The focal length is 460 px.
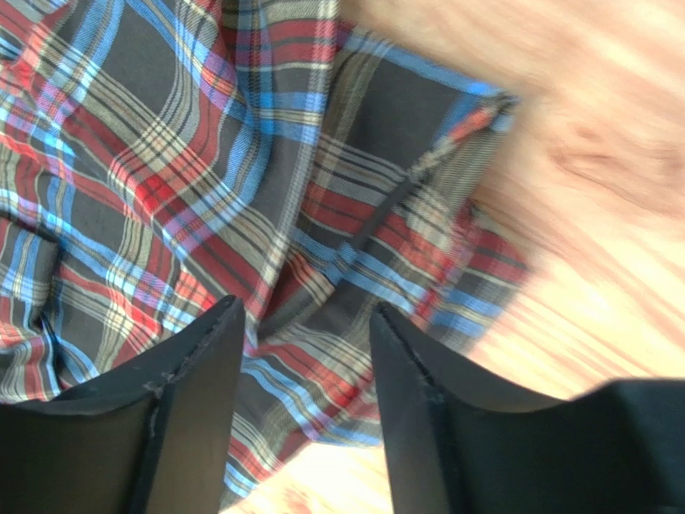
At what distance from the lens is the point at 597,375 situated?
251 millimetres

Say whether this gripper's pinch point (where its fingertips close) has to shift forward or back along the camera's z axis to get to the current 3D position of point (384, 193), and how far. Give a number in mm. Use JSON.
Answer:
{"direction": "forward", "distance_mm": 81}

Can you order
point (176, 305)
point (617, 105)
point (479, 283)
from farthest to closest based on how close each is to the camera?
point (176, 305) → point (479, 283) → point (617, 105)

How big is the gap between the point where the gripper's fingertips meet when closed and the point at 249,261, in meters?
0.106

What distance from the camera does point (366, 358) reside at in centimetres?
28.4

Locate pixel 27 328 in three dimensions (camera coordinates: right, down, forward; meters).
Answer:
(-0.241, 0.055, 0.331)

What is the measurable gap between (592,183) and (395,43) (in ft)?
0.369

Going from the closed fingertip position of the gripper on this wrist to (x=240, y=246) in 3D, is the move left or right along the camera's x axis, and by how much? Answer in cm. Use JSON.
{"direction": "left", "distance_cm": 4.3}

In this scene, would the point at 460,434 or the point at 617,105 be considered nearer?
the point at 460,434

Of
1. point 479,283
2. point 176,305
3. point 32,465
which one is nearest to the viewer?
point 32,465

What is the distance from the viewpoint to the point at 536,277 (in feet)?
0.796

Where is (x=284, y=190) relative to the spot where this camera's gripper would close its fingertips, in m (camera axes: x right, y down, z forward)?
(-0.017, -0.050, 0.084)

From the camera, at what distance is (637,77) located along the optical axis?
0.658ft

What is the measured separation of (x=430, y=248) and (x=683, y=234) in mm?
110

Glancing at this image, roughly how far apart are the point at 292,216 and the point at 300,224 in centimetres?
1.4

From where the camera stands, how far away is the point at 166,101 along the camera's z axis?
24.2cm

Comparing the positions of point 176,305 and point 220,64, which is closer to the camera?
point 220,64

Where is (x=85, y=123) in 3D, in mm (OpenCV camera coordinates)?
(-149, -78, 254)

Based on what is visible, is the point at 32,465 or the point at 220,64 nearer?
the point at 32,465

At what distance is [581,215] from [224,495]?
330mm

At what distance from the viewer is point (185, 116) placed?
0.242 m

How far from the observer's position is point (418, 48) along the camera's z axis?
219 mm

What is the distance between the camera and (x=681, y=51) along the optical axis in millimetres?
194

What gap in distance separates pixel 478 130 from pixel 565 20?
0.183ft

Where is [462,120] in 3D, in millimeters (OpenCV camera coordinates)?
(52, -60, 206)

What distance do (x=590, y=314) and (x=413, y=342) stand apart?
0.175 m

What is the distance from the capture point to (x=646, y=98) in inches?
7.98
